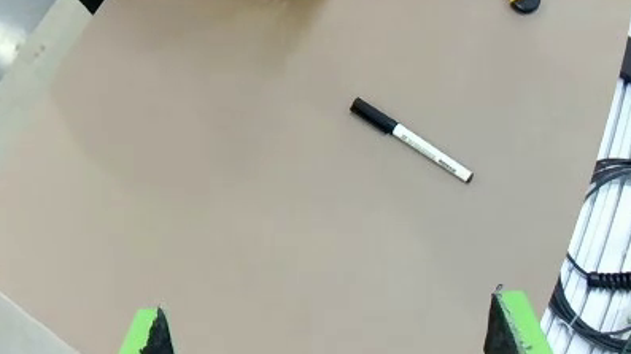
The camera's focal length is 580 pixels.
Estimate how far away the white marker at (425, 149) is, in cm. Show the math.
Real span: about 13.5 cm
Opposite edges: (352, 103), (471, 178)
Span in the image = sqrt((471 - 352)^2 + (178 - 103)^2) = 141 px
Distance = focal length * real span / span in the image = 580 * 13.5 / 141 = 55.5 cm
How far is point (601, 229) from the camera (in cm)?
61.8
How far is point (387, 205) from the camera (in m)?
0.527
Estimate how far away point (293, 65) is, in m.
0.601
